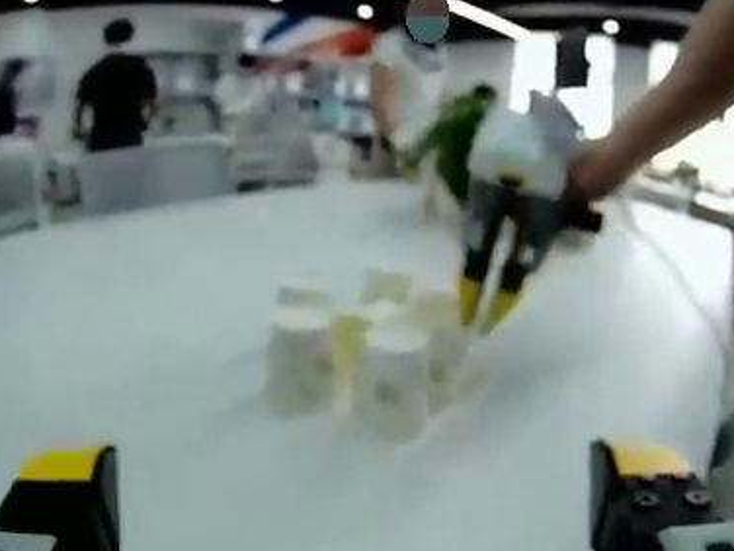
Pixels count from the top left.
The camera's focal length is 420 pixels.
Nudging the long curved light strip seen at x=510, y=30 so it sits further from the image's vertical centre line means moving it which way, left or right? Format: JSON -> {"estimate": "right"}
If the rule is 'grab the cup seen at x=297, y=356 unless it is farther from the camera than the long curved light strip seen at x=510, y=30', should the cup seen at x=297, y=356 be grabbed? Format: JSON -> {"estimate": "yes"}
With a barrier placed midway between the long curved light strip seen at x=510, y=30 and the cup seen at x=297, y=356, which side of it in the image, left or right, would the arm reach to grab the cup seen at x=297, y=356? Format: JSON -> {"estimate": "left"}
After a quarter turn to the left, which edge would the black shirt seen at x=116, y=88 be closer to, the top or bottom? Format: JSON -> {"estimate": "bottom"}
If the long curved light strip seen at x=510, y=30 were moved to exactly where the cup seen at x=297, y=356 is, would it look smaller in the photo? Format: JSON -> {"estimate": "no"}
